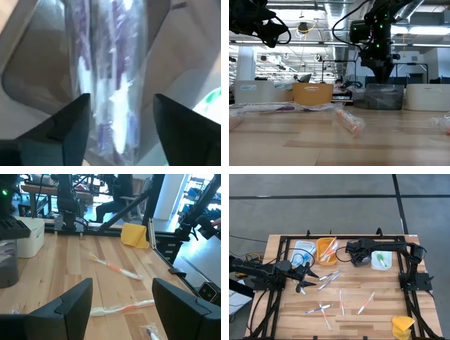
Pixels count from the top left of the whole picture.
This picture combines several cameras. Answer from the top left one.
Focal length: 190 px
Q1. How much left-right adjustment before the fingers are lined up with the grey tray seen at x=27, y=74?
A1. left: 8.0 cm

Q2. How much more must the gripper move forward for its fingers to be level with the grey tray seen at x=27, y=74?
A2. approximately 6.5 cm

